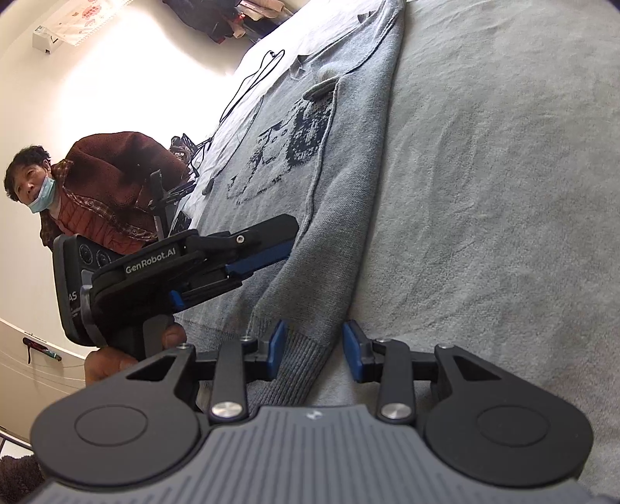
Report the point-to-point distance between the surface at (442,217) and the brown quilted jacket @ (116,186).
That's roughly 1016 mm.
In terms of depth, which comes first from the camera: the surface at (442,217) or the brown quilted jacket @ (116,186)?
I'd say the surface at (442,217).
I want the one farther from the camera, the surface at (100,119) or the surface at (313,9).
The surface at (100,119) is further.
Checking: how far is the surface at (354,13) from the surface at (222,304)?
Roughly 579 mm.
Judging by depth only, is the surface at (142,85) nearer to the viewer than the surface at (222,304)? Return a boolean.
False
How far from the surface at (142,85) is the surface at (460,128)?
Roughly 2446 mm.
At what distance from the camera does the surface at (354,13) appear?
It's 417 mm away.
